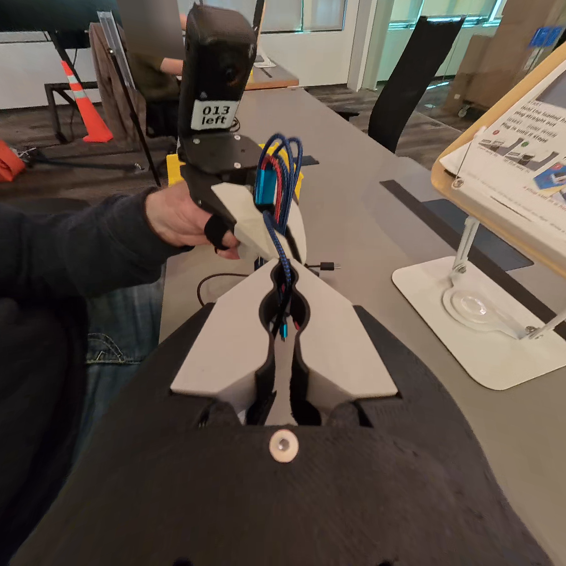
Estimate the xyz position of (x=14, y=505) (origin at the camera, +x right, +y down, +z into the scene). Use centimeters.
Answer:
(-26.1, 21.6, 23.1)

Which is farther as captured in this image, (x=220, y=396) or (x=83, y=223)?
(x=83, y=223)

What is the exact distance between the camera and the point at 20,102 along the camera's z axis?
3.502 meters

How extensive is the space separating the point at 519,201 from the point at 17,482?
0.581 metres

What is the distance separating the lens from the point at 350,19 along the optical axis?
3870 millimetres

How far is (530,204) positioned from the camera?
254 mm

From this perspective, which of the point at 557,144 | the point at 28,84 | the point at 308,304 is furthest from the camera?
the point at 28,84

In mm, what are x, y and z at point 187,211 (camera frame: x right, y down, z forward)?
(-91, -68, 226)

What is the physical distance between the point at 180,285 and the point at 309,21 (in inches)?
213.44

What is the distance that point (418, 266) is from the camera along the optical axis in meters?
0.453

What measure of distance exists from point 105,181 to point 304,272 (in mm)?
2820

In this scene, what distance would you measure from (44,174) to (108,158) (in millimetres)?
579

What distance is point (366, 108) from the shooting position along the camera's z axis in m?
3.588

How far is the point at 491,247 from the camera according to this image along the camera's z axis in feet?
1.610

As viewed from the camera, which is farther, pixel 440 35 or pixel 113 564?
pixel 440 35

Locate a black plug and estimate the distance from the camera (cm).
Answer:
(327, 266), 41.9 cm

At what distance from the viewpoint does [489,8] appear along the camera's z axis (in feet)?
12.514

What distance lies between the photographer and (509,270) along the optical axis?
17.57 inches
